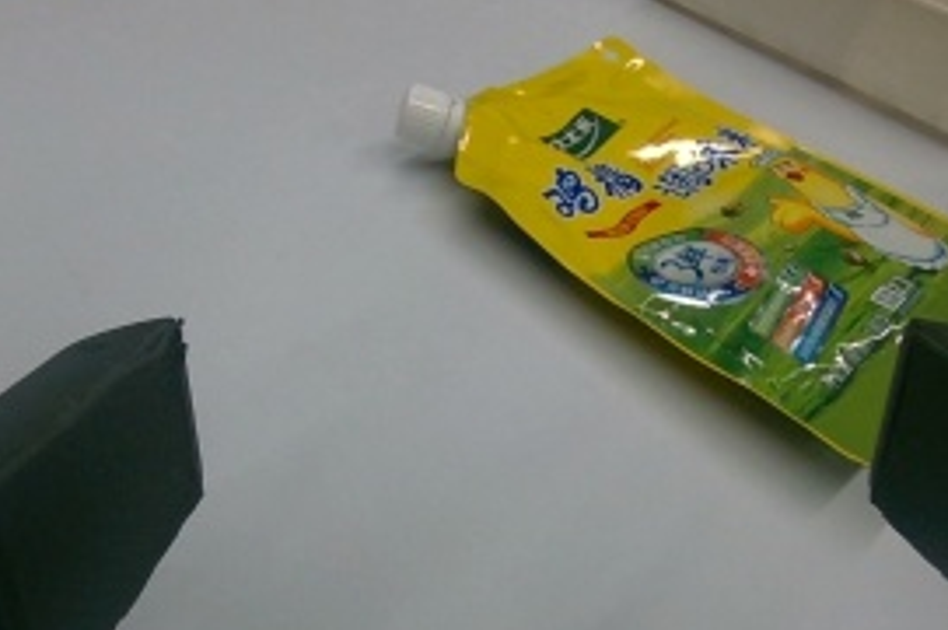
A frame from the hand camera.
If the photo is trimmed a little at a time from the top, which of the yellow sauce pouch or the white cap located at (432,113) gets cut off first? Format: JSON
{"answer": "the white cap"}

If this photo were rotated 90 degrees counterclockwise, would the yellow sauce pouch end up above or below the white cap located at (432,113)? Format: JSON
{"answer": "above"}

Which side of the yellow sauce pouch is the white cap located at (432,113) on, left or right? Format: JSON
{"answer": "left"}

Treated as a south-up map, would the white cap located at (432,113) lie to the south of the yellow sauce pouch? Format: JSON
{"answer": "yes"}

